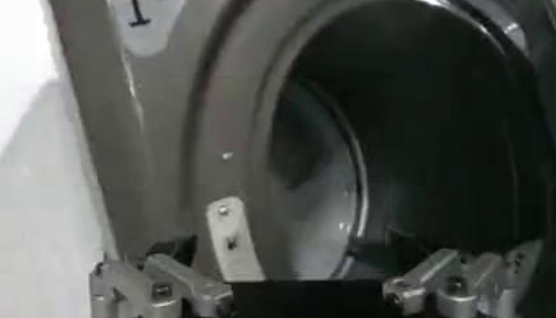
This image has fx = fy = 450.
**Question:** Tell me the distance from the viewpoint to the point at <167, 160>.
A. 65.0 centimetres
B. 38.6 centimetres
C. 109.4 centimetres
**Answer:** B. 38.6 centimetres

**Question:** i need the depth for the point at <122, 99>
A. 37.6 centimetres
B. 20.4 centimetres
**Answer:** A. 37.6 centimetres

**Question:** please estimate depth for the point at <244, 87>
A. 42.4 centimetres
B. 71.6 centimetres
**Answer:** A. 42.4 centimetres

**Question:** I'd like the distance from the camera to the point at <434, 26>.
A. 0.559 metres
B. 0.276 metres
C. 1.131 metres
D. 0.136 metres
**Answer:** A. 0.559 metres

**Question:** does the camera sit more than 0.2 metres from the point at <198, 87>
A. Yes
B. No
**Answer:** A. Yes

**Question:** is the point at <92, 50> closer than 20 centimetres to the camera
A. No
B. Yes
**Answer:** A. No

